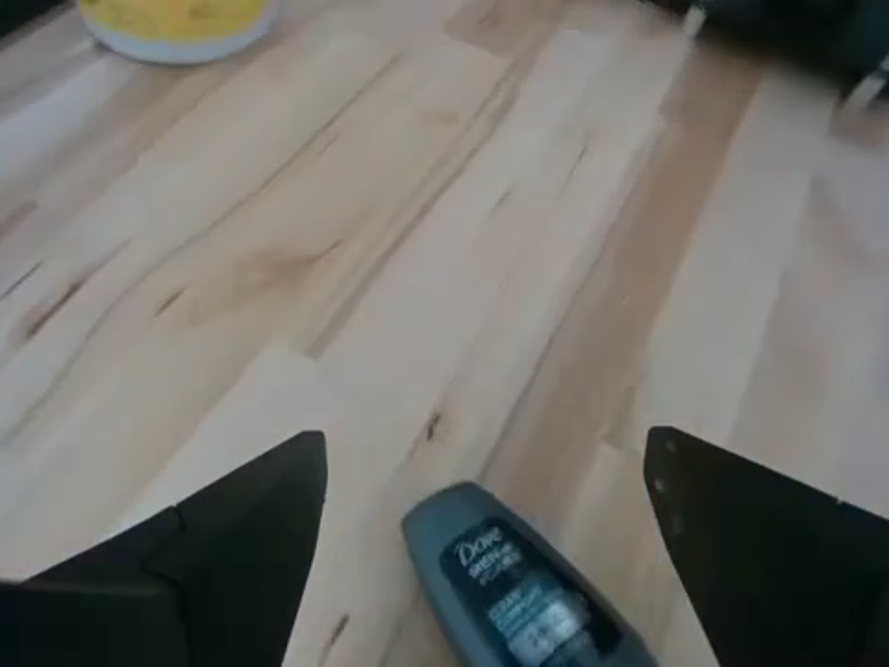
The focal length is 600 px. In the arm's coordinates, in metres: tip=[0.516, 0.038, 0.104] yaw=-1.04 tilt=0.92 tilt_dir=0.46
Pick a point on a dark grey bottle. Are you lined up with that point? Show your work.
Dark grey bottle: at (502, 584)
Spot straight below the gripper: (447, 553)
Offset right in the image ≈ 0.015 m
Offset up in the image ≈ -0.010 m
Image right, in the arm's axes = (cos(yaw), sin(yaw)) = (cos(-1.04), sin(-1.04)) = (0.506, -0.862)
Image up, in the arm's axes = (-sin(yaw), cos(yaw)) = (0.862, 0.506)
Move = offset right · image right + offset up · image up = 0.015 · (0.506, -0.862) + (-0.010) · (0.862, 0.506) = (-0.001, -0.018) m
New position = tip + move = (0.516, 0.038) + (-0.001, -0.018) = (0.515, 0.020) m
Distance to move = √((-0.001)² + (-0.018)²) = 0.018 m
Lined up (within 0.02 m)? 0.018 < 0.02, so yes
